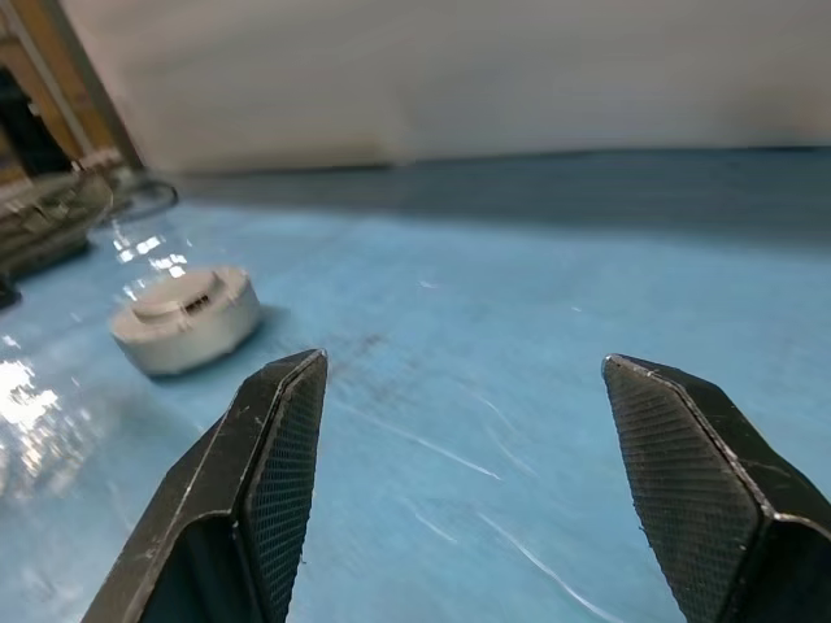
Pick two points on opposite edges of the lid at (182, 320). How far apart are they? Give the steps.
Real size ≈ 9.2 cm
Endpoints: (119, 346), (254, 292)
Size in the image = √((254 − 119)² + (346 − 292)²) = 145 px
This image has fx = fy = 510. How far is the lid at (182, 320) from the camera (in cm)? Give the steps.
Distance = focal length × real size / size in the image = 510 × 9.2 / 145 = 32.4 cm
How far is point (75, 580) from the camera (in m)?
0.223
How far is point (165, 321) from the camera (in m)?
0.327
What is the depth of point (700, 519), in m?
0.070
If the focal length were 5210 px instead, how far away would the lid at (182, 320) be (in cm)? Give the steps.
Distance = focal length × real size / size in the image = 5210 × 9.2 / 145 = 330.6 cm
